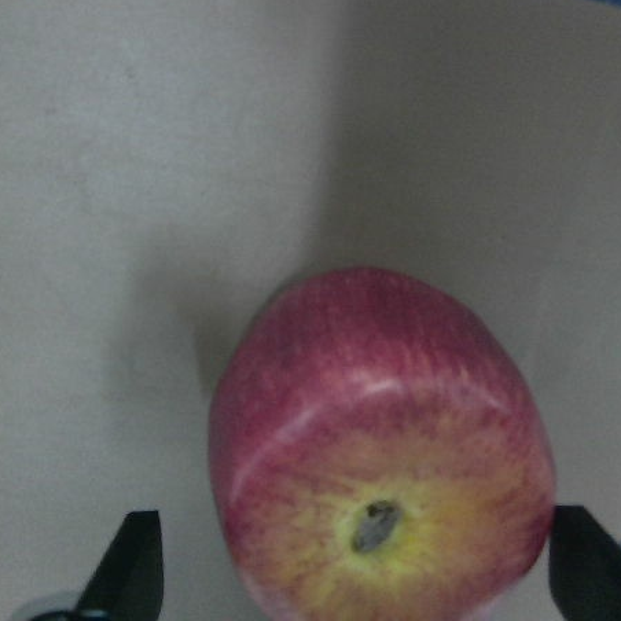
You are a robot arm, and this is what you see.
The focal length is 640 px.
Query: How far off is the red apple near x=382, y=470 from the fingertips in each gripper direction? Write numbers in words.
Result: Right by zero centimetres, up by three centimetres, back by four centimetres.
